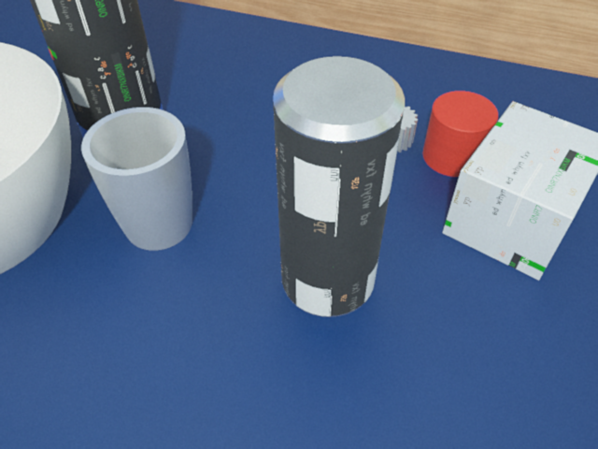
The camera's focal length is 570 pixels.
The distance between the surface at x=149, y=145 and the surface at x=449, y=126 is 18.5 centimeters.
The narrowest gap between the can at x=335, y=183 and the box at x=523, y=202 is 5.3 centimeters.
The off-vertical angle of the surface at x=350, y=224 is 0 degrees.
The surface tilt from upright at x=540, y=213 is 0 degrees.
